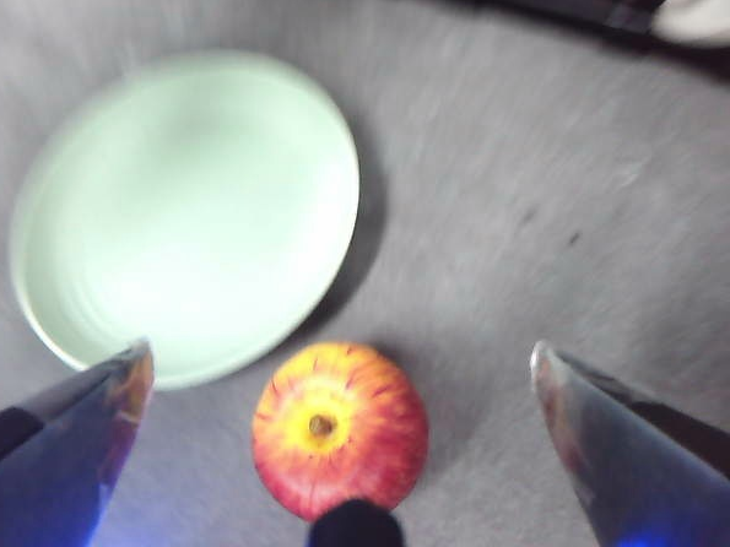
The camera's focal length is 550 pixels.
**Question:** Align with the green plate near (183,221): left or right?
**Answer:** left

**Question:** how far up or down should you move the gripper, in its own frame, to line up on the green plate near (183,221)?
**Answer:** 2.9 cm down

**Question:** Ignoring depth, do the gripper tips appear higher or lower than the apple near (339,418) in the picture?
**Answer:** higher

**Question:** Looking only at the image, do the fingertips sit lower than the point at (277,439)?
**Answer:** no

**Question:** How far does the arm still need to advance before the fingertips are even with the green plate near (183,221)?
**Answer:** 19.4 cm

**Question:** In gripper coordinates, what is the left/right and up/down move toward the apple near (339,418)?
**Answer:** 0.3 cm left, then 5.8 cm down

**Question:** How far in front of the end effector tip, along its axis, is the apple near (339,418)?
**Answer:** 5.1 cm

